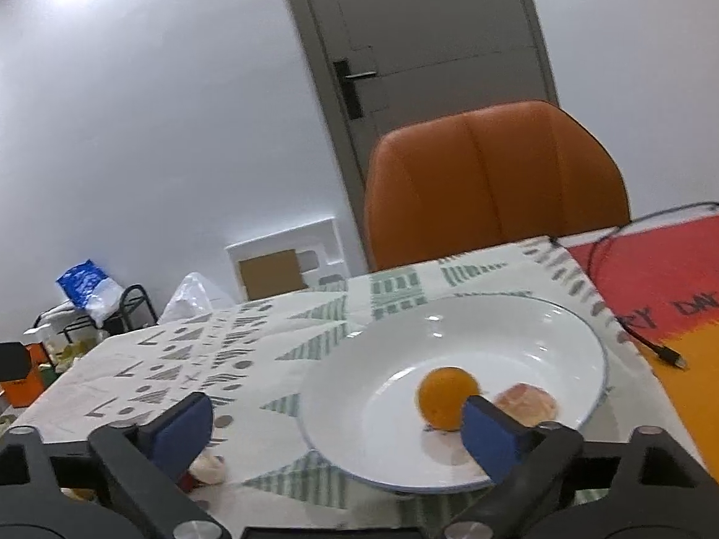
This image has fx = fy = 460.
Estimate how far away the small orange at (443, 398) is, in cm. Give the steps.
True size ≈ 4.1 cm
Edge pixels: (428, 423), (461, 369)
Size in pixels = √((461 - 428)² + (423 - 369)²) = 63 px
Depth = focal length × true size / size in pixels = 460 × 4.1 / 63 = 29.9 cm
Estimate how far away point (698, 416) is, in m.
0.219
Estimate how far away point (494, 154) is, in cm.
77.7
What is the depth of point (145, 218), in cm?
187.1
